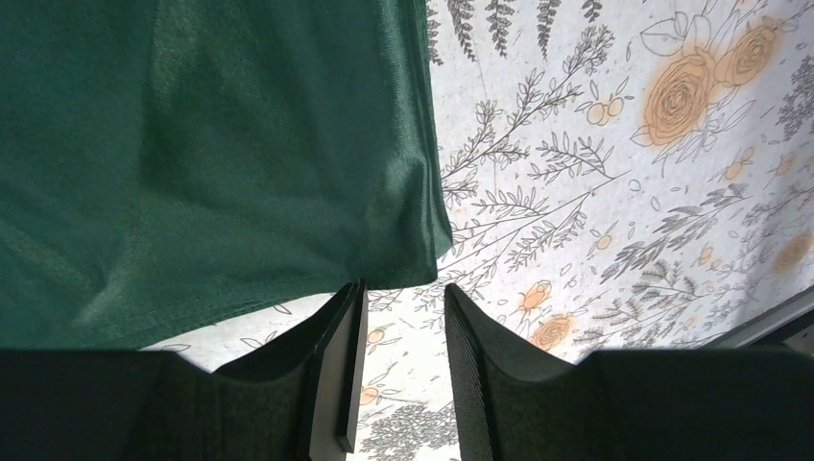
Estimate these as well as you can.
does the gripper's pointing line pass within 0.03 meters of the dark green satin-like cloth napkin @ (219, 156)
no
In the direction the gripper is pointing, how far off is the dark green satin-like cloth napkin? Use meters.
0.019 meters
